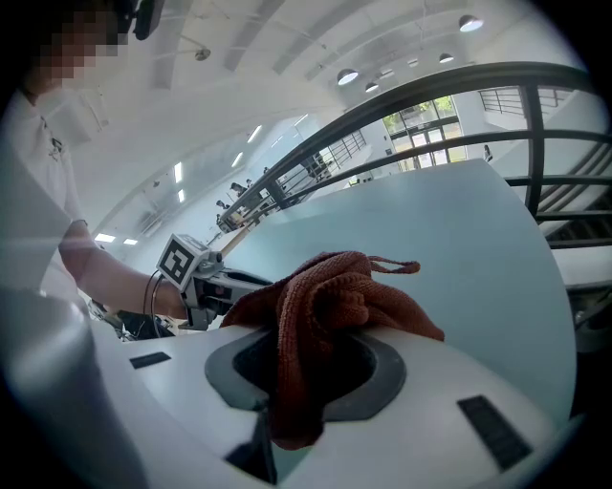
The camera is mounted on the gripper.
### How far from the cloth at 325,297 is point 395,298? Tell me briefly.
From point 395,298 to the cloth at 325,297 it is 0.05 meters.

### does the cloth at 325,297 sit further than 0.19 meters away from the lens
No.

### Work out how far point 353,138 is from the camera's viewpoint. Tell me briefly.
Point 353,138 is at a depth of 4.80 meters.

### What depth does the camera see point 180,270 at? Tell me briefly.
The distance from the camera to point 180,270 is 0.19 meters.

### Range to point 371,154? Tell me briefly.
The scene depth at point 371,154 is 5.41 meters.

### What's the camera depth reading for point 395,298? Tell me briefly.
Point 395,298 lies at roughly 0.08 meters from the camera.

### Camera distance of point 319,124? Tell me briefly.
The camera sees point 319,124 at a depth of 4.17 meters.

